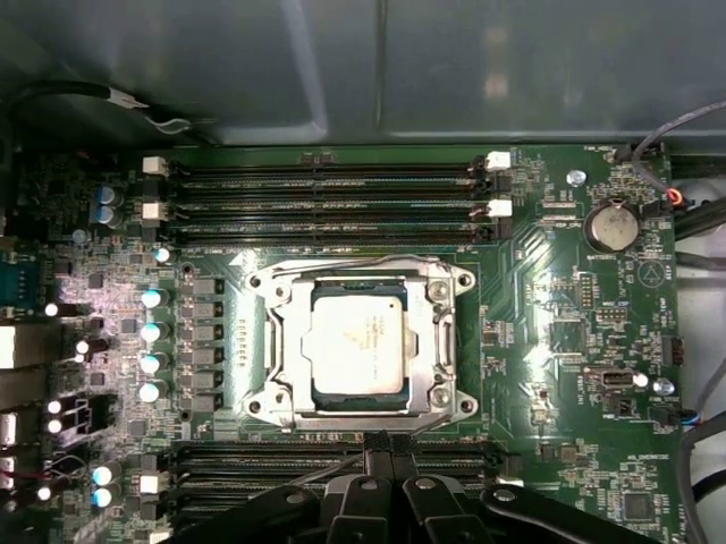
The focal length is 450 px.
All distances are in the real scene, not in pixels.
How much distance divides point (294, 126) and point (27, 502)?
203 mm

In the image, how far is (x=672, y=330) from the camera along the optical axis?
19.9cm

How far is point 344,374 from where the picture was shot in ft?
0.633

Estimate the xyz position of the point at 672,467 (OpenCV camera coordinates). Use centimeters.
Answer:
(13.6, 8.3, 19.5)

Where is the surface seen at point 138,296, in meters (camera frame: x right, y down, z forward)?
(-0.103, 0.008, 0.204)

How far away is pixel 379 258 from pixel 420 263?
19 mm

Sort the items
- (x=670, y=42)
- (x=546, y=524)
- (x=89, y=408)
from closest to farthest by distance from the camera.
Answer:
(x=546, y=524)
(x=670, y=42)
(x=89, y=408)

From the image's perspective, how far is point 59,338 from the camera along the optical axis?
0.203m

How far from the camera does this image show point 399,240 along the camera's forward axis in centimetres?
20.0

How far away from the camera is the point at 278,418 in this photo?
0.198 metres

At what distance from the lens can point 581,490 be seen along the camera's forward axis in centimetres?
19.5

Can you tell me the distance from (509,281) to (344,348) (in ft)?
0.262

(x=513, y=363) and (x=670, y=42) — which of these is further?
(x=513, y=363)

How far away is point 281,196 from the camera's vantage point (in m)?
0.203

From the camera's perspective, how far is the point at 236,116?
0.617ft

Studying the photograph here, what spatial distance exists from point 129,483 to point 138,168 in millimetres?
144

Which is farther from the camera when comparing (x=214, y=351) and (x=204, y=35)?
(x=214, y=351)

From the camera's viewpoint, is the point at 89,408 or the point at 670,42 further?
the point at 89,408

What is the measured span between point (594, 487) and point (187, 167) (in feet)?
0.759

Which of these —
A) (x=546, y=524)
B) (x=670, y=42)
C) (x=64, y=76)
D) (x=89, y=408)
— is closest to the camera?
(x=546, y=524)

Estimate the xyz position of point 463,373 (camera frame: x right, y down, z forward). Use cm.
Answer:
(4.5, 4.2, 19.9)

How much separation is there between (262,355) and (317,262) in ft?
0.158

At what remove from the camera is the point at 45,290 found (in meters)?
0.205
